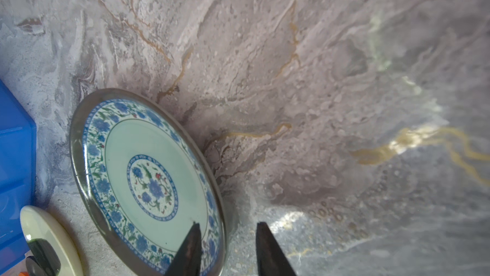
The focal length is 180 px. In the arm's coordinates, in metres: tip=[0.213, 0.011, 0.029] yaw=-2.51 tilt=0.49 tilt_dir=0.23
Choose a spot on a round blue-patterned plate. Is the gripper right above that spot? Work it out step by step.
Round blue-patterned plate: at (147, 184)
Where the gripper would land: (243, 206)
Gap right in the picture ~ -0.083 m
Gap up in the picture ~ -0.007 m (measured parallel to the ground, though from here the point appears above the landing spot)
Picture right, in the arm's axes = (cos(yaw), sin(yaw)) = (cos(-2.51), sin(-2.51)) = (-0.807, -0.590)
Picture up, in the arm's axes = (-sin(yaw), cos(yaw)) = (0.590, -0.807)
Move = gap right * picture right + gap up * picture up = -0.083 * (-0.807, -0.590) + (-0.007) * (0.590, -0.807) = (0.063, 0.055) m
New position = tip + move = (0.213, 0.011) + (0.063, 0.055) = (0.276, 0.066) m
Length of the move = sqrt(0.063**2 + 0.055**2) = 0.084 m
Lined up (within 0.02 m)? 0.084 >= 0.02, so no
